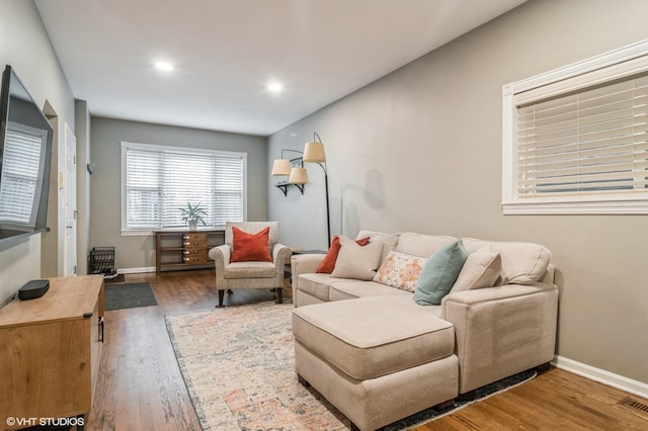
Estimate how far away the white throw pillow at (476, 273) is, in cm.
215.4
